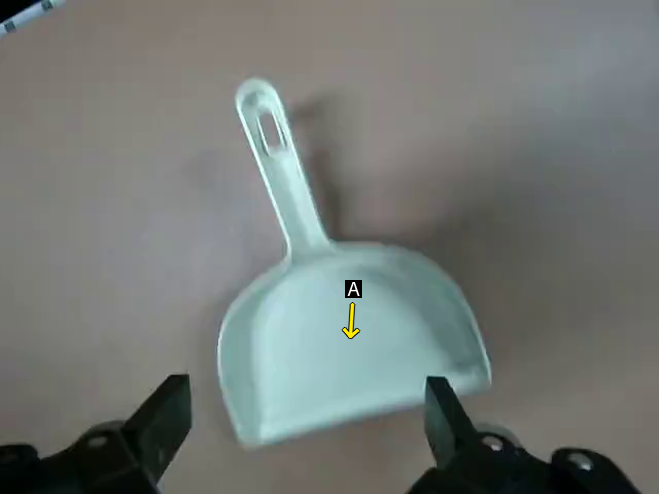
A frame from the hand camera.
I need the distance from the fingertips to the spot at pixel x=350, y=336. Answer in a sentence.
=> The spot at pixel x=350, y=336 is located 22.1 cm from the end effector's fingertips.
